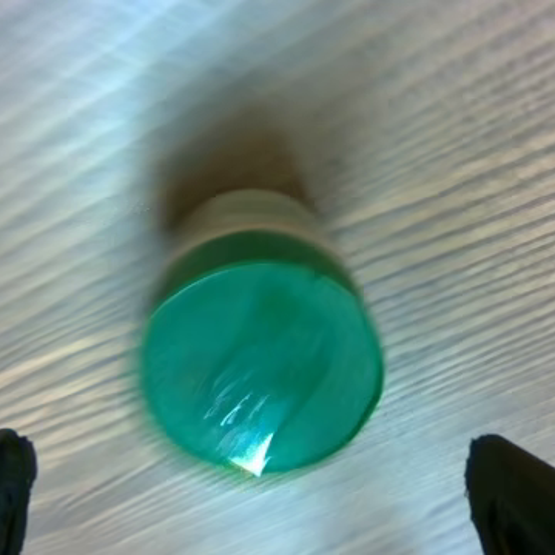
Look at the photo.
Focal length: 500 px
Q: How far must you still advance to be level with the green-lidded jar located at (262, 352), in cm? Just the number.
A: 3.6
